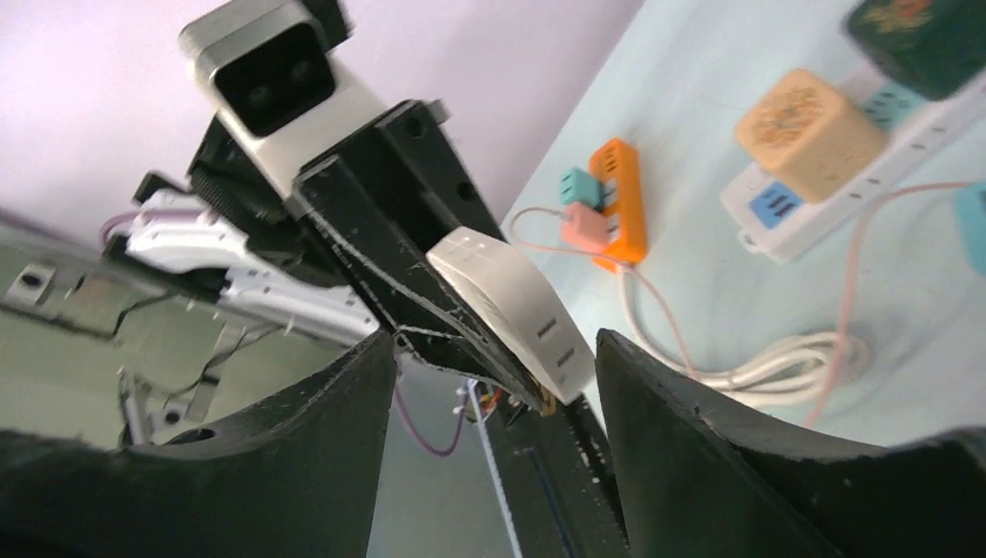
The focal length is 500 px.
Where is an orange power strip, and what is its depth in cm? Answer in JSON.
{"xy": [614, 167], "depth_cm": 55.2}
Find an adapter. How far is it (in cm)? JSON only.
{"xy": [494, 278], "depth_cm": 14.4}
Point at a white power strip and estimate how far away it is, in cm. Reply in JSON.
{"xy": [785, 223], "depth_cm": 35.0}
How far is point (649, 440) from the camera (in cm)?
9.4
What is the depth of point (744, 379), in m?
0.339
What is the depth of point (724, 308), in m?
0.403
